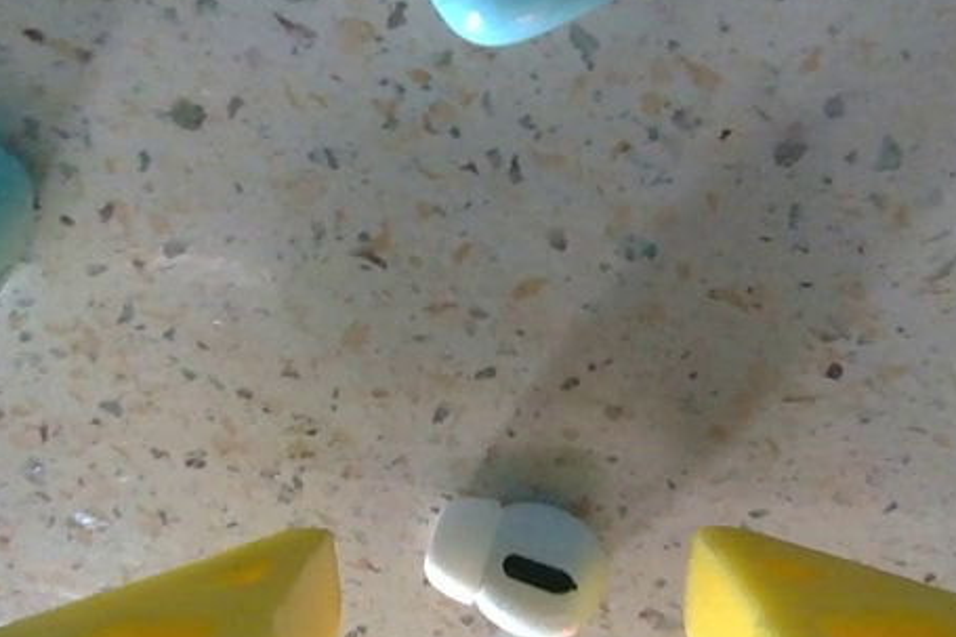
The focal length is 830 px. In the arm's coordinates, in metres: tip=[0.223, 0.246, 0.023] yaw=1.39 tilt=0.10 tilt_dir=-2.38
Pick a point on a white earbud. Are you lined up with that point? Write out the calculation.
White earbud: at (526, 562)
Spot straight below the gripper: (515, 530)
Offset right in the picture ≈ 0.002 m
Offset up in the picture ≈ -0.003 m
Picture right, in the arm's axes = (cos(yaw), sin(yaw)) = (cos(1.39), sin(1.39)) = (0.180, 0.984)
Picture up, in the arm's axes = (-sin(yaw), cos(yaw)) = (-0.984, 0.180)
Move = offset right × picture right + offset up × picture up = 0.002 × (0.180, 0.984) + (-0.003) × (-0.984, 0.180) = (0.003, 0.001) m
New position = tip + move = (0.223, 0.246) + (0.003, 0.001) = (0.226, 0.247) m
Length of the move = √(0.003² + 0.001²) = 0.003 m
Lined up (within 0.02 m)? 0.003 < 0.02, so yes
